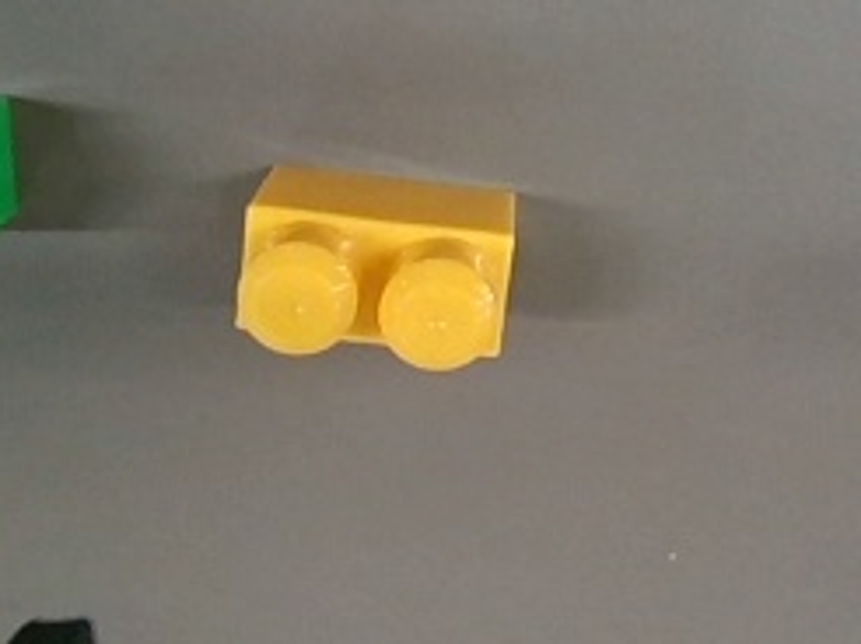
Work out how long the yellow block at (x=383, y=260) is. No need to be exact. 6 cm.
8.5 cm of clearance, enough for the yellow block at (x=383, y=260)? Yes.
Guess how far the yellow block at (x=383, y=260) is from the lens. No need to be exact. 31 cm.
